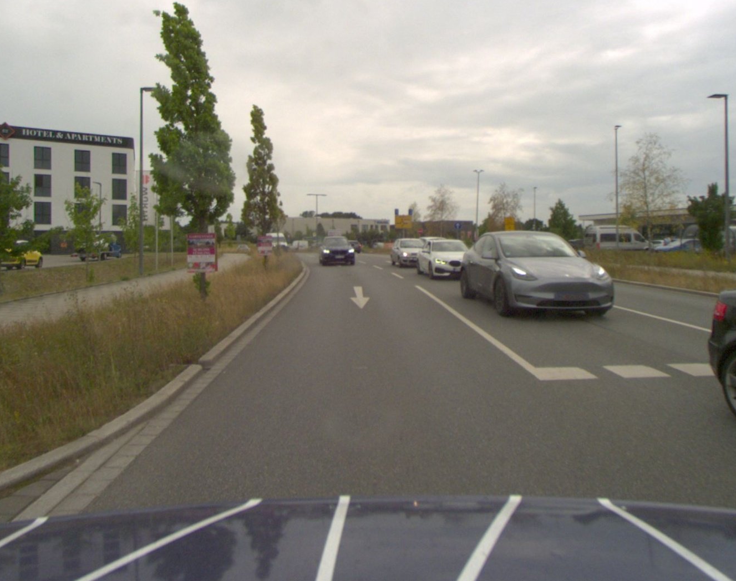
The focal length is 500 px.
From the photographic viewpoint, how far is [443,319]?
10194 mm

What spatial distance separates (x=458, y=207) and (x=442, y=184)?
3.41 metres

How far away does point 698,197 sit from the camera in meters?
31.3

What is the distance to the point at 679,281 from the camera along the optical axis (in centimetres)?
1622

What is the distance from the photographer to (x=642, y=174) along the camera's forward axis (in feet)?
93.9

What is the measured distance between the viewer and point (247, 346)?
7942 millimetres

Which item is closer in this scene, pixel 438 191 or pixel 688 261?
pixel 688 261

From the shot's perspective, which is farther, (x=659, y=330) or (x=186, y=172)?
(x=186, y=172)

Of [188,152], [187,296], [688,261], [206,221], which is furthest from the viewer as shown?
[688,261]

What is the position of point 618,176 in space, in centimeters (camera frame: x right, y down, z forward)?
(1399, -649, 2866)

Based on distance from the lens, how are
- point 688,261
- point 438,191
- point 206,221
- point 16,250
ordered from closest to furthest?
point 206,221
point 16,250
point 688,261
point 438,191

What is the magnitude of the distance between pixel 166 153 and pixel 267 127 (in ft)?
40.3

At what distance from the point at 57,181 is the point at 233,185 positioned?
186ft

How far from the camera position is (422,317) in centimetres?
1051

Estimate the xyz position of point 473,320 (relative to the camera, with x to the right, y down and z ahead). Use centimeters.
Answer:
(200, 55, 997)

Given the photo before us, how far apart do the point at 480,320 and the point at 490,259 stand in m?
1.26

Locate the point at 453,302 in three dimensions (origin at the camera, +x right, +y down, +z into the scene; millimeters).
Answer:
(2048, 265, 12623)

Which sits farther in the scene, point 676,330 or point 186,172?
point 186,172

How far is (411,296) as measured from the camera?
45.4ft

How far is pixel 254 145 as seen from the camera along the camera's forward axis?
69.9ft

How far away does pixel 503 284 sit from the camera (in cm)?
921

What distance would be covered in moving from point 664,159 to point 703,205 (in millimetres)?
5845

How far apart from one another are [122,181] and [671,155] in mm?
57483
